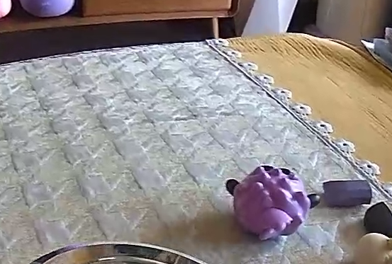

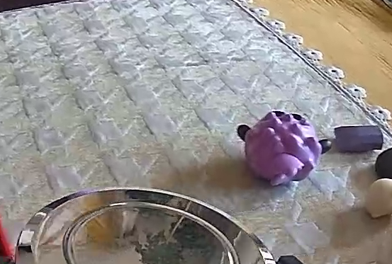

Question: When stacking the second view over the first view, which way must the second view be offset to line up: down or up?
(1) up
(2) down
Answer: 2

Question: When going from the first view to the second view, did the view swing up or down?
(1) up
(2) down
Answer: 2

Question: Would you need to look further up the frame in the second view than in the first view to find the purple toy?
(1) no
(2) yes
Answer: 2

